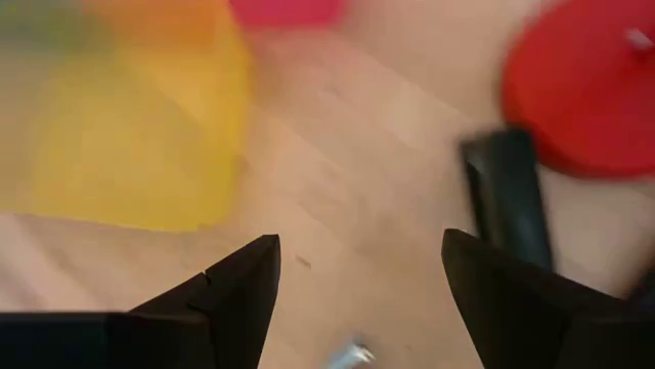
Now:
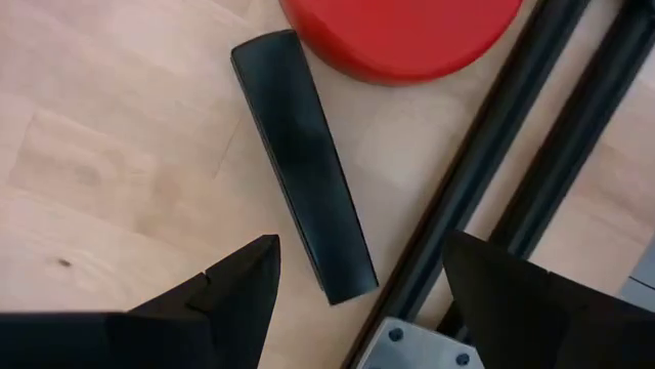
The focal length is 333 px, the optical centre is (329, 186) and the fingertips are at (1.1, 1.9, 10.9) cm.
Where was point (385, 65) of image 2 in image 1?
[598, 164]
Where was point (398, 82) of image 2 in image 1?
[608, 178]
